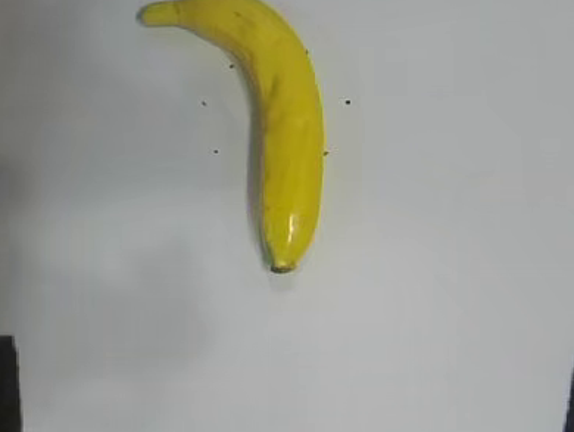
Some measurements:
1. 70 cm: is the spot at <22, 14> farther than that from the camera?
no
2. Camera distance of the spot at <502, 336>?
39.9 cm
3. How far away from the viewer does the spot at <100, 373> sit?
40.0 cm
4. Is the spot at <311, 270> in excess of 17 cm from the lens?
yes
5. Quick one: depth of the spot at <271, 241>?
39.3 cm
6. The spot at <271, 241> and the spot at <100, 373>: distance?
11.3 cm
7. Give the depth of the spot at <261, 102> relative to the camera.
41.9 cm
